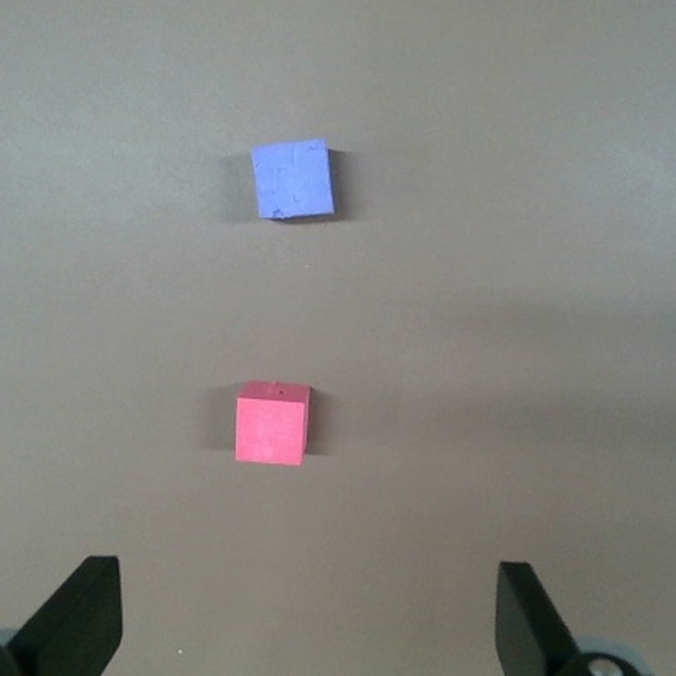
**How wide is the pinkish-red cube at 271,424, for grasping purposes? Measure in inches.**
2.5

**What is the direct line distance between the pinkish-red cube at 271,424 and the purple-blue cube at 292,180? Measure in inches.**
8.3

**How far away does the pinkish-red cube at 271,424 sit from the point where this was shot? Measure in inches.**
22.3

